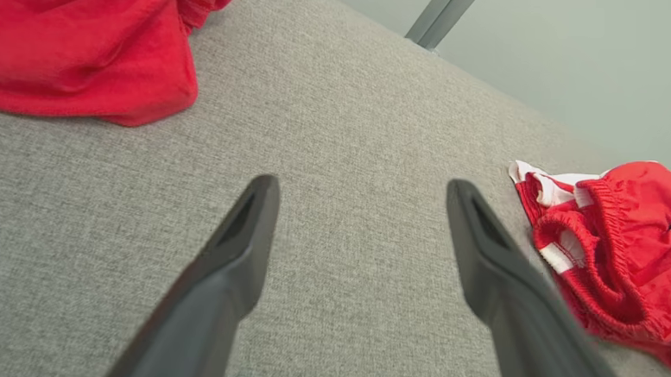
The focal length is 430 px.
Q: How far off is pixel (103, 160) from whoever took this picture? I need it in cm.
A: Depth: 17.2 cm.
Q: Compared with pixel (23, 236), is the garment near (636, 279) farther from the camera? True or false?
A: True
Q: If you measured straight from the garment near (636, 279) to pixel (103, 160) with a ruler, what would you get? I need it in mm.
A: Somewhere around 321 mm.
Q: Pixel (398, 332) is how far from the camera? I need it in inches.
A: Its depth is about 7.8 in.
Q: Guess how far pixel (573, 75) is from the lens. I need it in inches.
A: Maybe 30.0 in.
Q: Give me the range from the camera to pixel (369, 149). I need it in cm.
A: The depth is 25.9 cm.
